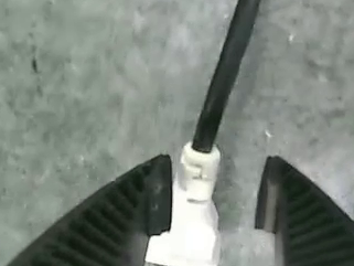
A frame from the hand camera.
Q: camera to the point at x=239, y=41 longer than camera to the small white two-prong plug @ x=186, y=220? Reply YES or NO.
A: NO.
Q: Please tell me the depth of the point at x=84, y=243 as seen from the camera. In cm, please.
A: 9.9
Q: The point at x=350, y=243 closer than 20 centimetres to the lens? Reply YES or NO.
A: YES.
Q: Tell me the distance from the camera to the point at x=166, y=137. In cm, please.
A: 14.5
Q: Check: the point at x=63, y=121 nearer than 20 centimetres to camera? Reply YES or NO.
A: YES.
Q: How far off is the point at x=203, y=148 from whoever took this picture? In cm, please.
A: 13.6
